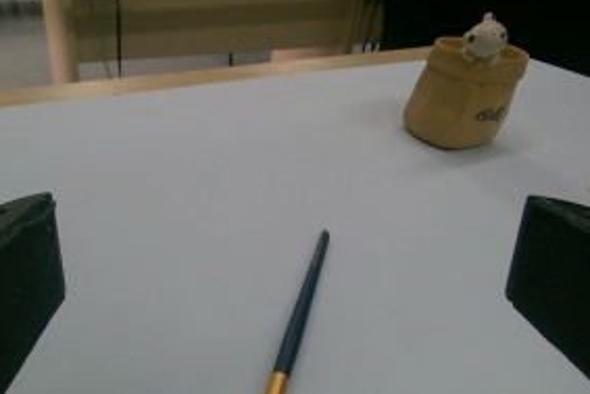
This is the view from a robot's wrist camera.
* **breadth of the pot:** 0.074 meters.
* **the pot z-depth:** 0.356 meters.
